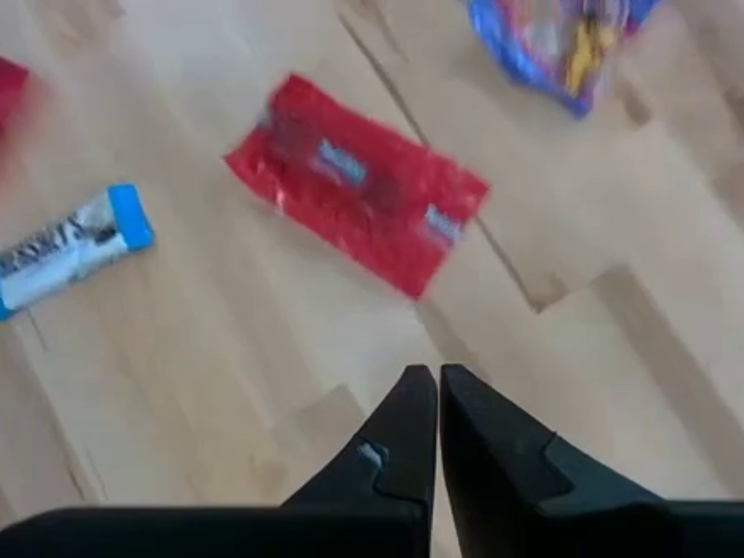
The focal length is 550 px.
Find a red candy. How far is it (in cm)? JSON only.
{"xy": [388, 200], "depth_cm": 24.4}
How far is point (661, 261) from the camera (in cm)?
22.9
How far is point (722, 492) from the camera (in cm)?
22.1
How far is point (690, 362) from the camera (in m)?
0.225
